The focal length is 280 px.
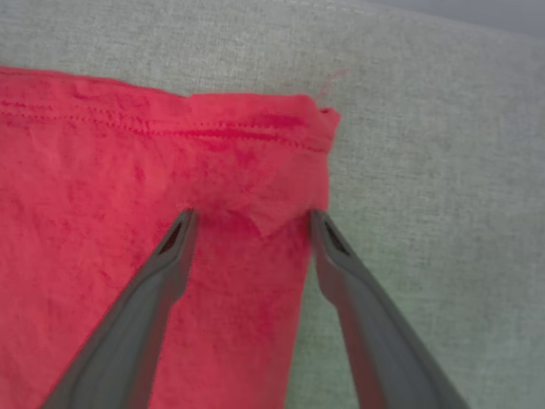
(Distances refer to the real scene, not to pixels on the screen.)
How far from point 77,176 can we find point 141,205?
0.03 meters

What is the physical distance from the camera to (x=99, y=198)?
111mm

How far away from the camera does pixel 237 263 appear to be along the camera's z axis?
10.8cm

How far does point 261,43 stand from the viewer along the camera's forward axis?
13.4cm

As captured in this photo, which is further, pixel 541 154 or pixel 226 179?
pixel 541 154

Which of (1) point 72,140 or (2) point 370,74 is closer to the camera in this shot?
(1) point 72,140

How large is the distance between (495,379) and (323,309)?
0.09 m

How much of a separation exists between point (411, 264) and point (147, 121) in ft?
0.44

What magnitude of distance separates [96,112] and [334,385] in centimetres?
15.6

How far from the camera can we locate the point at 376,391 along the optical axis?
2.34 inches

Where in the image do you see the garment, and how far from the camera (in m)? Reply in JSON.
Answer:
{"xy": [56, 227], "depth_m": 0.107}

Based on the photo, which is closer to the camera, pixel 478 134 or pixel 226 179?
pixel 226 179

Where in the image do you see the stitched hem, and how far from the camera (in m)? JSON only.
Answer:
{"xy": [226, 134], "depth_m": 0.114}

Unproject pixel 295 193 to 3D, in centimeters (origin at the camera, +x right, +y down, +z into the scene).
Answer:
(0.9, -0.5, 11.5)

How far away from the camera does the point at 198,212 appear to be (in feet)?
0.37

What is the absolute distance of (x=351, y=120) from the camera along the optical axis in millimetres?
134

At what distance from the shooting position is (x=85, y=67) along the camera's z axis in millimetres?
120

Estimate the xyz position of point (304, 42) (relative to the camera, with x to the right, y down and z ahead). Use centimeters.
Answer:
(1.5, -8.0, 13.6)

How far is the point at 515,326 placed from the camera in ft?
0.43
